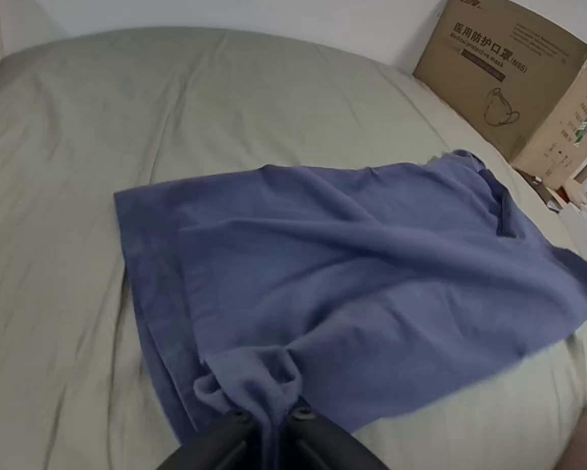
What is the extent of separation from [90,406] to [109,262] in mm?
100

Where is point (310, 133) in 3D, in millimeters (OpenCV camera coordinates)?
(24, -135, 369)

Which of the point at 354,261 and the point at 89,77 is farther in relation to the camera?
the point at 89,77

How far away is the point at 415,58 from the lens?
1.020 metres

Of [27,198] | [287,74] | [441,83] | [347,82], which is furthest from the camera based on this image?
[441,83]

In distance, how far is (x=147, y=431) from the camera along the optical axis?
0.117m

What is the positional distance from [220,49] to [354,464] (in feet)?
2.370

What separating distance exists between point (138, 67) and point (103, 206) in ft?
1.219

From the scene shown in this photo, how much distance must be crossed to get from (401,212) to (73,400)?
323 mm

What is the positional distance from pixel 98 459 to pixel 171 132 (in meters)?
0.307

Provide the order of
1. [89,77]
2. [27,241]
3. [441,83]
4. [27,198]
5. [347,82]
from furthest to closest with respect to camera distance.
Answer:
1. [441,83]
2. [347,82]
3. [89,77]
4. [27,198]
5. [27,241]

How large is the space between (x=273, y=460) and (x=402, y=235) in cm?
20.0

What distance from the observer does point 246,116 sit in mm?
355

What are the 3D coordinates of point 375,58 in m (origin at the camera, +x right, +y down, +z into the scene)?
(0.329, -0.700, 0.989)

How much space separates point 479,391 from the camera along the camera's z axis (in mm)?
189

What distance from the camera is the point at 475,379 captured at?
0.190 metres

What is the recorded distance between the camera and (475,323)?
212 millimetres

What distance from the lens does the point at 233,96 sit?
1.276 feet

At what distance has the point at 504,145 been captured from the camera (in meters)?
0.741

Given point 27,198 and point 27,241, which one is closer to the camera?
point 27,241

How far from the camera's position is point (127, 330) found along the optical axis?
15.0 cm

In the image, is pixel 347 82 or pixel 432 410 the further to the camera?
pixel 347 82

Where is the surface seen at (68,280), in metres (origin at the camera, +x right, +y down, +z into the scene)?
(-0.154, 0.026, 0.156)
